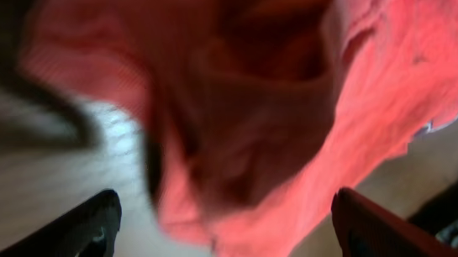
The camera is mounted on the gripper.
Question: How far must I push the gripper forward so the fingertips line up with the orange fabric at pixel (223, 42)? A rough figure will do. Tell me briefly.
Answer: To be level with the orange fabric at pixel (223, 42), the gripper must still advance 3cm.

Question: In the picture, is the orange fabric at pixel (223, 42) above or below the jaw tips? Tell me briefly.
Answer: In the picture, the orange fabric at pixel (223, 42) is above the jaw tips.

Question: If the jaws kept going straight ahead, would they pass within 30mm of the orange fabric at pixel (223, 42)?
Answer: No

